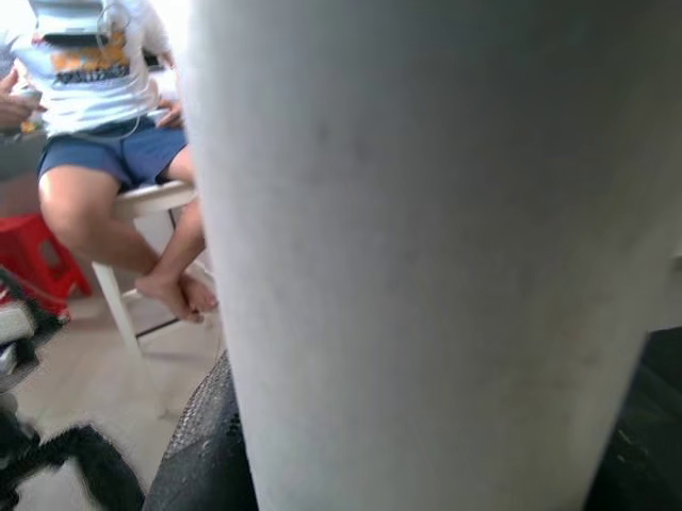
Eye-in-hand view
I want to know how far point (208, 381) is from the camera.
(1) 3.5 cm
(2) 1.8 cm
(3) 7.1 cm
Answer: 3
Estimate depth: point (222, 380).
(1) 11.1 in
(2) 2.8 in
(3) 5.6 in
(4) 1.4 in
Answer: 2
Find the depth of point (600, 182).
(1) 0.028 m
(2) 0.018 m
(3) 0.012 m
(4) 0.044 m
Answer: 4
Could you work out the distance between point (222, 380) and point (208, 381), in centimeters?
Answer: 0.3 cm.
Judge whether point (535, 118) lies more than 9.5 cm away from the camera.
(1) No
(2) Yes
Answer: 1
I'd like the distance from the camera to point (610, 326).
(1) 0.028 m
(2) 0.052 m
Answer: 2
